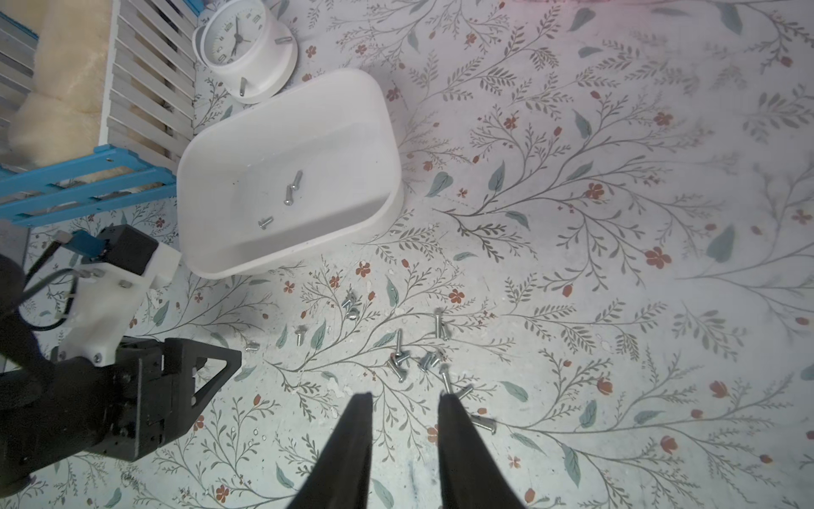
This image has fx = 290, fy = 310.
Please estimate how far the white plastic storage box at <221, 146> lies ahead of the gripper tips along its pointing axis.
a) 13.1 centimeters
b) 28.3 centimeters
b
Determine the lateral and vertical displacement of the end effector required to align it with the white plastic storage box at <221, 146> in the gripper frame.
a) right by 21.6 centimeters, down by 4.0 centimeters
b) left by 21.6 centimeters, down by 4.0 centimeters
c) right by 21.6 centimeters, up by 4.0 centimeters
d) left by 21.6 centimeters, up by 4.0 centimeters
d
